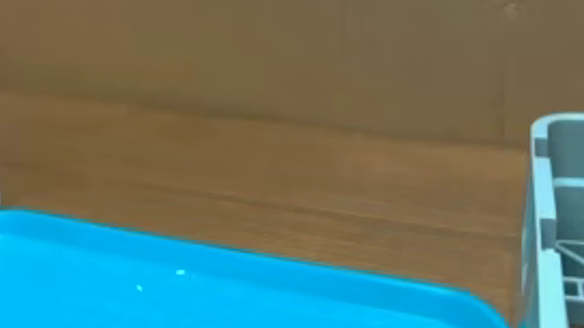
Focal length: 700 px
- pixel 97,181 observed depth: 623 mm
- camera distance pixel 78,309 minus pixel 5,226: -93 mm
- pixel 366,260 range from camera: 472 mm
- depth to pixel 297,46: 678 mm
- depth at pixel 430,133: 654 mm
